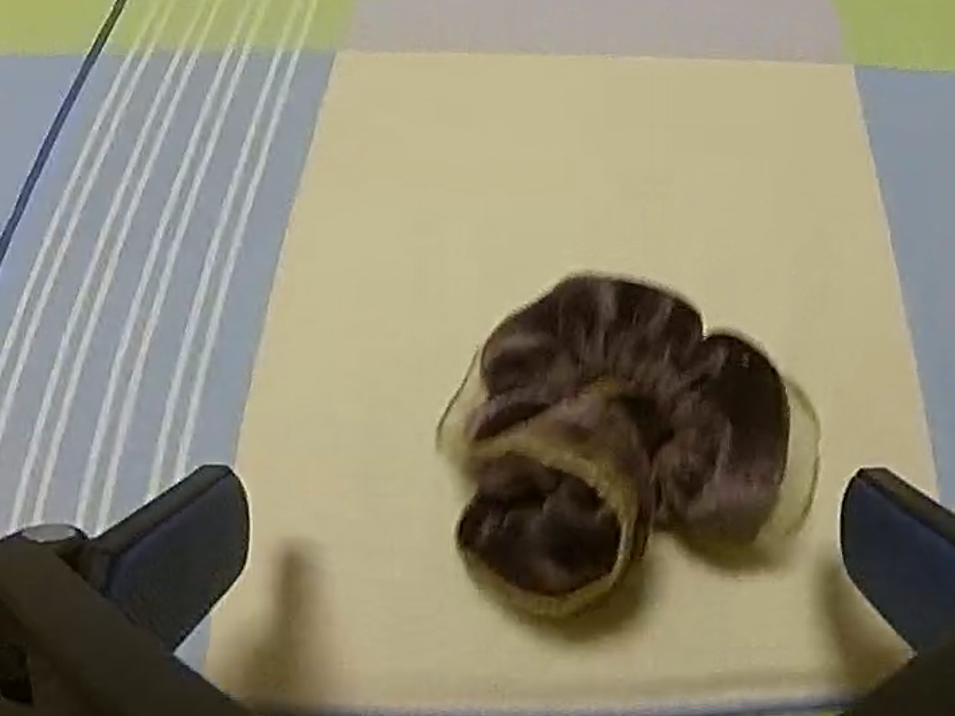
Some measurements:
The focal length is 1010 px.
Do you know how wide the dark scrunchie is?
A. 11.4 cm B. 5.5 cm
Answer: B. 5.5 cm
